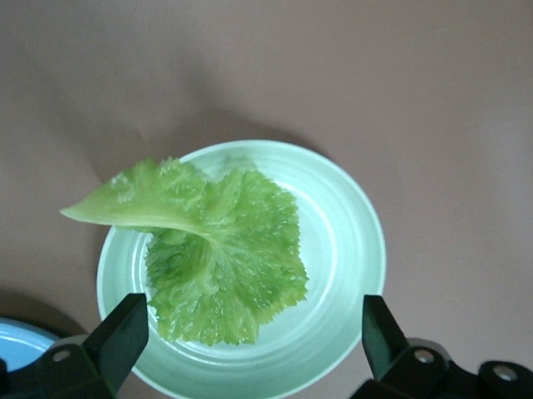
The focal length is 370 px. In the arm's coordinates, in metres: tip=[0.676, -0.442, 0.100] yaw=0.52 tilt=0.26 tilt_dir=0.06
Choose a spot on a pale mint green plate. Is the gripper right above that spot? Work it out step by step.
Pale mint green plate: at (307, 340)
Going straight down, the gripper lands at: (232, 245)
Gap right in the image ≈ 0.055 m
Gap up in the image ≈ -0.089 m
Image right, in the arm's axes = (cos(yaw), sin(yaw)) = (cos(0.52), sin(0.52)) = (0.868, 0.497)
Image up, in the arm's axes = (-sin(yaw), cos(yaw)) = (-0.497, 0.868)
Move = gap right × image right + gap up × image up = 0.055 × (0.868, 0.497) + (-0.089) × (-0.497, 0.868) = (0.092, -0.050) m
Goal = tip + move = (0.676, -0.442) + (0.092, -0.050) = (0.768, -0.492) m
Distance to move = √(0.092² + (-0.050)²) = 0.105 m
Lined up (within 0.02 m)? 0.105 ≥ 0.02, so no
